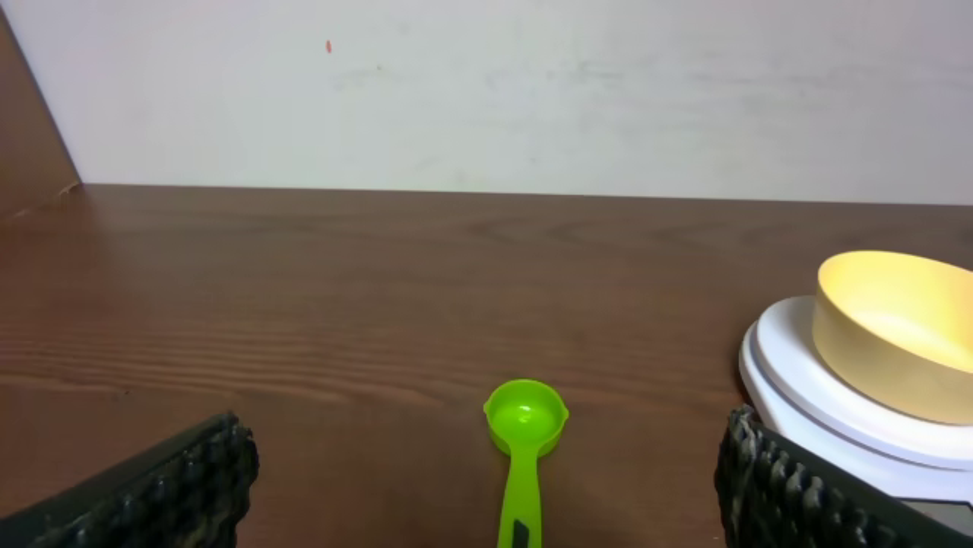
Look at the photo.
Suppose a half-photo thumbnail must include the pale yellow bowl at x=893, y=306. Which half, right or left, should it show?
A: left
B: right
B
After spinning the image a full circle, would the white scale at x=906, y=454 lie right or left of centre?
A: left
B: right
B
